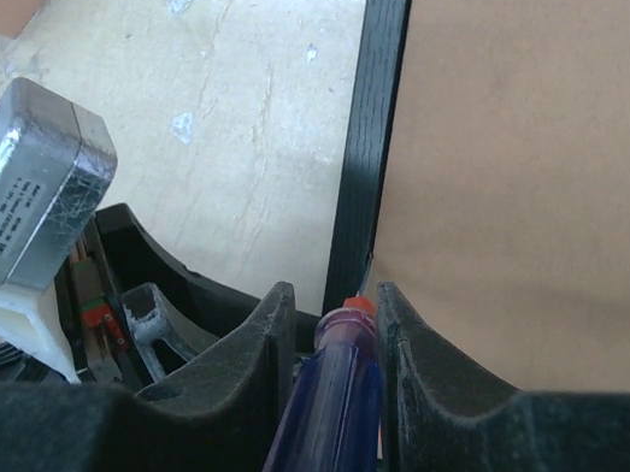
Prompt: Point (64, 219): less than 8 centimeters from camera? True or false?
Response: False

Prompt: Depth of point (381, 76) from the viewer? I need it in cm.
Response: 24.7 centimeters

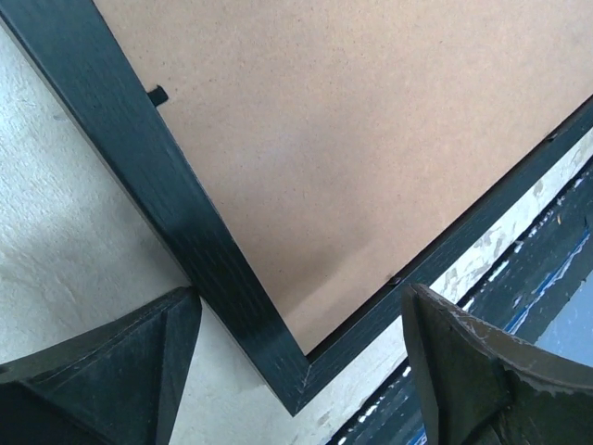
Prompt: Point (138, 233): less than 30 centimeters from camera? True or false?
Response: True

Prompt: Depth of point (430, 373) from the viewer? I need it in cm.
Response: 11.5 centimeters

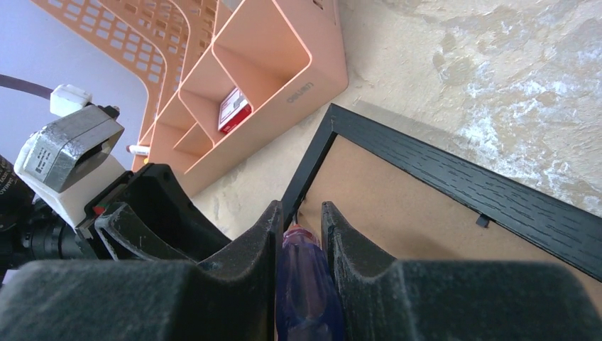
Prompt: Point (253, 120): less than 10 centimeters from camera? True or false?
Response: False

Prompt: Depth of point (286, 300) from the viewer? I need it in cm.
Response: 9.7 centimeters

